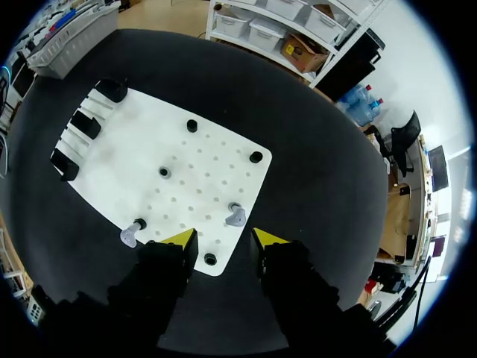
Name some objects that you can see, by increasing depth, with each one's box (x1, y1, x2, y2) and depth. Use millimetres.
1. gray plastic knob: [225, 203, 247, 227], 127 mm
2. white perforated board: [57, 89, 272, 276], 160 mm
3. cardboard box: [282, 34, 329, 73], 932 mm

